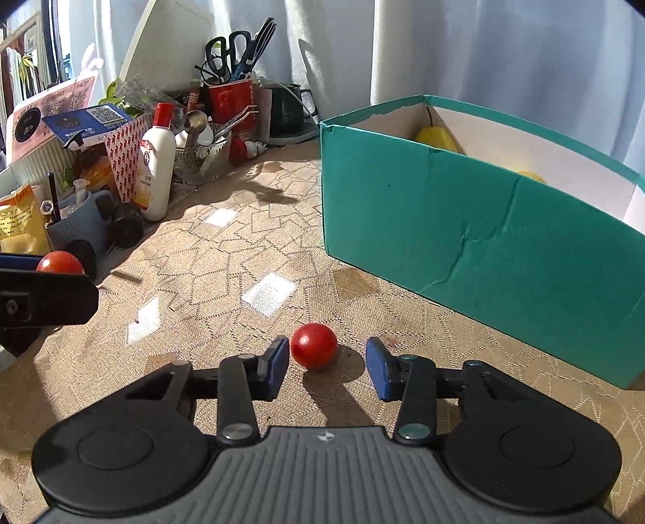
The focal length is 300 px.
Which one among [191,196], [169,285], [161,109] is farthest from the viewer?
[191,196]

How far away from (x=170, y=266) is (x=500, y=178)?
0.265 meters

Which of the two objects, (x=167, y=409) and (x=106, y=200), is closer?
(x=167, y=409)

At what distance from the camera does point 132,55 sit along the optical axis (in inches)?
11.59

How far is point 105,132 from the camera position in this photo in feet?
1.061

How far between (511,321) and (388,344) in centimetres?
8.6

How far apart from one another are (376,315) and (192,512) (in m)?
0.180

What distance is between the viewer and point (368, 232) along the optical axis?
0.681 ft

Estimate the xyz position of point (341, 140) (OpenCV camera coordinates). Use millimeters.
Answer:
(9, -83, 176)

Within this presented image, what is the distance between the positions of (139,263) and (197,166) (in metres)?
0.176

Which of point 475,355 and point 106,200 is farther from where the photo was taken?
point 106,200

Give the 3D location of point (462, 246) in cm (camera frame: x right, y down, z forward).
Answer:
(8.2, -1.6, 16.7)

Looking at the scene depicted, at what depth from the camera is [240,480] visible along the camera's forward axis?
0.136ft

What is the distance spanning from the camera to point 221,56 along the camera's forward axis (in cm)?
40.1

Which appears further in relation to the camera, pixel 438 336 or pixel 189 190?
pixel 189 190

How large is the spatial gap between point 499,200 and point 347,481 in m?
0.147

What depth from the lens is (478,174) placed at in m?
0.135

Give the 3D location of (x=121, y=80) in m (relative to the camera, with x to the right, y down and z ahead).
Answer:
(-0.316, -0.296, 0.312)

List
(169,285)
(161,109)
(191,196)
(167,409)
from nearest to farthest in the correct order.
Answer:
(167,409)
(169,285)
(161,109)
(191,196)

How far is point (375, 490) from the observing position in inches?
1.60

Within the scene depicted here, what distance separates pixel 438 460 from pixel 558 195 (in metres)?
0.136

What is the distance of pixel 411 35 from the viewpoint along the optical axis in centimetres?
33.0

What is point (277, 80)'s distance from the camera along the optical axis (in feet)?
1.755
